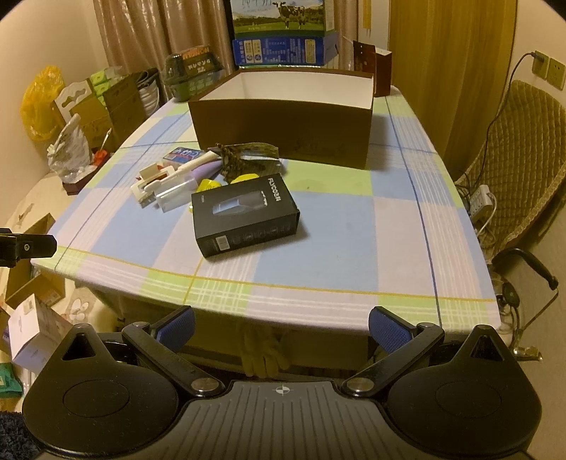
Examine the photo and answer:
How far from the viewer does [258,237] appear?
0.330m

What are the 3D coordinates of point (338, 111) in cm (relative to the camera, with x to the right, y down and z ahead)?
(8.7, -20.4, 36.9)

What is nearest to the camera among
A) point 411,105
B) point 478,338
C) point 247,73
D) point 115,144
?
point 478,338

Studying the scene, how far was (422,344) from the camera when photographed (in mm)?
72

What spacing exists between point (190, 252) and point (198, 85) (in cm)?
66.3

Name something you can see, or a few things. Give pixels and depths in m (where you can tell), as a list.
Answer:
- open brown box (283, 117): 0.408 m
- quilted chair (520, 166)
- black product box (244, 215): 0.318 m
- table (353, 241): 0.336 m

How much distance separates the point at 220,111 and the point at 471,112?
935mm

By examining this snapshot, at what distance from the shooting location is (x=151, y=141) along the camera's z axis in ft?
1.897

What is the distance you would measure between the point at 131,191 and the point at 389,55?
2.490ft

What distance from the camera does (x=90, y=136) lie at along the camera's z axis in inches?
40.52

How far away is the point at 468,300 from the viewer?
0.262m

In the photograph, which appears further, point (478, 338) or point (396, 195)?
point (396, 195)

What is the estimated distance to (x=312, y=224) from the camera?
35.9cm

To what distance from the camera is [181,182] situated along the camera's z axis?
1.343 ft

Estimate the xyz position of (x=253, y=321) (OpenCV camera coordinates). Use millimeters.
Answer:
(-31, 85, 278)

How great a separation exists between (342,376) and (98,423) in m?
0.686

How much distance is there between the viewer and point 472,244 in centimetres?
31.6

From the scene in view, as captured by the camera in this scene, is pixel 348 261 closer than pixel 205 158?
Yes
